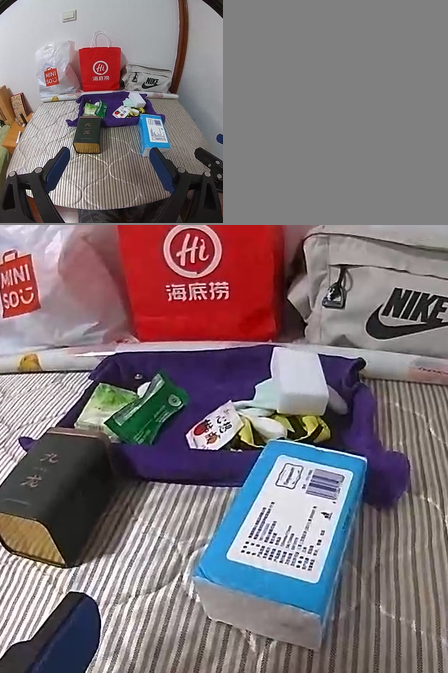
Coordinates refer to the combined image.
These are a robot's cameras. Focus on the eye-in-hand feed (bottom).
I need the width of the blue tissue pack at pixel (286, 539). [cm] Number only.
9.3
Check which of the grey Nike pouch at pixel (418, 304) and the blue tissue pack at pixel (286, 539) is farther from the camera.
grey Nike pouch
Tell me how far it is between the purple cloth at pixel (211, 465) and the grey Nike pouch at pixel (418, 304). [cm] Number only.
35.6
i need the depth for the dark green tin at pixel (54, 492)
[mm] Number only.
335
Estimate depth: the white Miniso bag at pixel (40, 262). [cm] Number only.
51.5
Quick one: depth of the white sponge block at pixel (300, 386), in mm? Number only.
438
